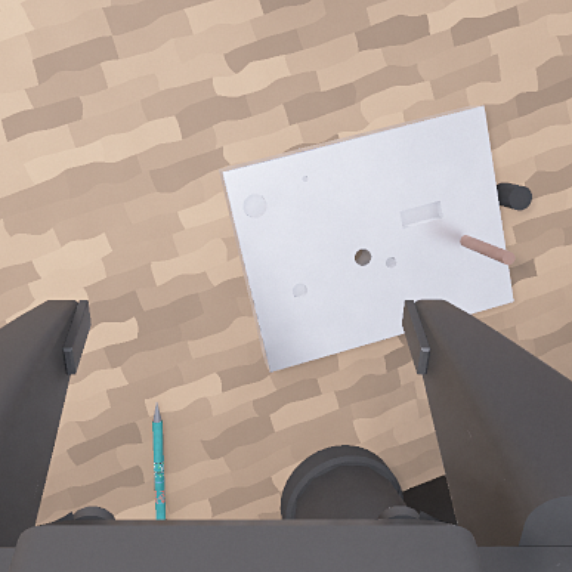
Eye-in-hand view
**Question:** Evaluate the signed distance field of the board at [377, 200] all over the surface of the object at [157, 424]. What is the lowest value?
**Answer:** 8.0 centimeters

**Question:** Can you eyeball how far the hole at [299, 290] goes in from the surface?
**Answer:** 0.5 centimeters

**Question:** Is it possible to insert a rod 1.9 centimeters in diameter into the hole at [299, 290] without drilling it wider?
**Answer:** No

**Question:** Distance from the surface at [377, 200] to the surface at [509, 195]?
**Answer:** 9.3 centimeters

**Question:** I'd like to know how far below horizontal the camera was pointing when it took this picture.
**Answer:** 71°

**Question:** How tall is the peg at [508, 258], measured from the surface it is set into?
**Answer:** 5.8 centimeters

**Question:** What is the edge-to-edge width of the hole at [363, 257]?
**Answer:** 1.2 centimeters

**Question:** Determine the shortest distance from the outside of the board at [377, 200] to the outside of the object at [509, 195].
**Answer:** 0.5 centimeters

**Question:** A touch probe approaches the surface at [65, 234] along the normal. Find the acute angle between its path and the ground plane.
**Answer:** 90°

